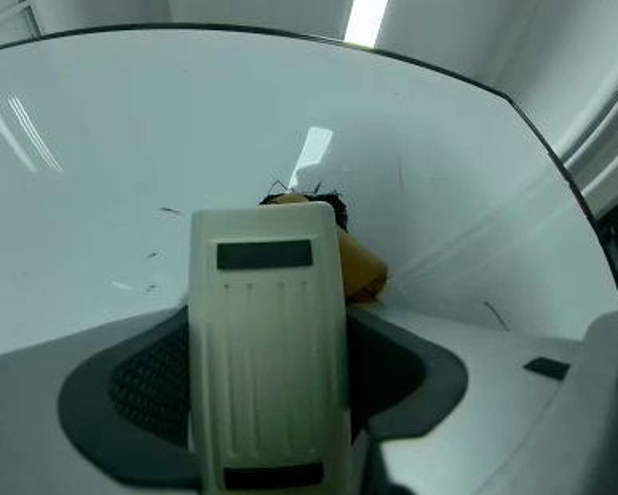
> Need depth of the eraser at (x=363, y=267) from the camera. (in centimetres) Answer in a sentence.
The z-distance from the camera to the eraser at (x=363, y=267) is 10.9 cm.
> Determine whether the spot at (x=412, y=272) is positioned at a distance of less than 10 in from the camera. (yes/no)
yes
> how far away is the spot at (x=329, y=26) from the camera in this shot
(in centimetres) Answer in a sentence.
Looking through the camera, the spot at (x=329, y=26) is about 133.9 cm away.
